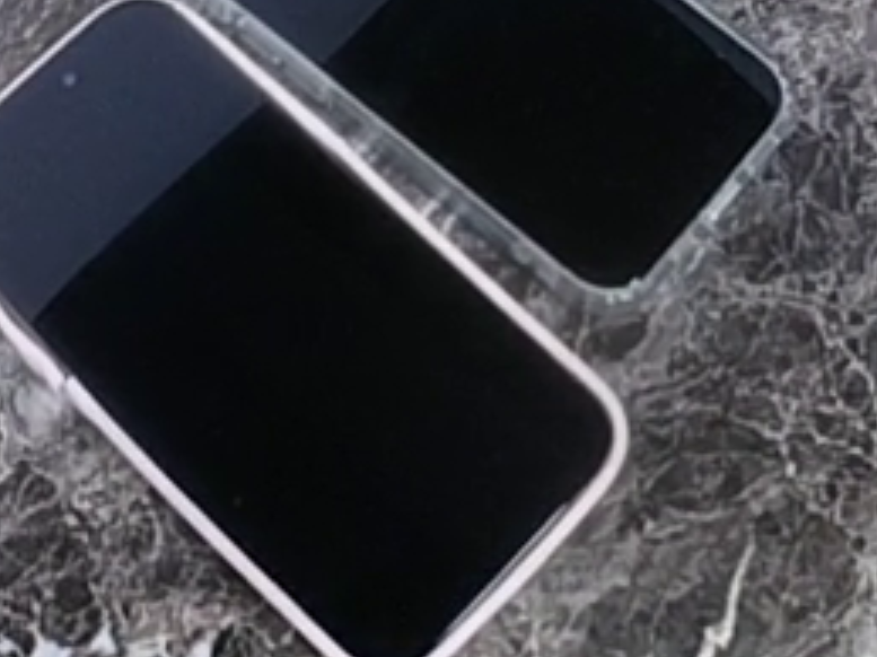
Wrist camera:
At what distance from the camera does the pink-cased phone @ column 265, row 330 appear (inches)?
That's 8.9 in.
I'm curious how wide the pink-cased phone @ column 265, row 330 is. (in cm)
Somewhere near 7.5 cm.
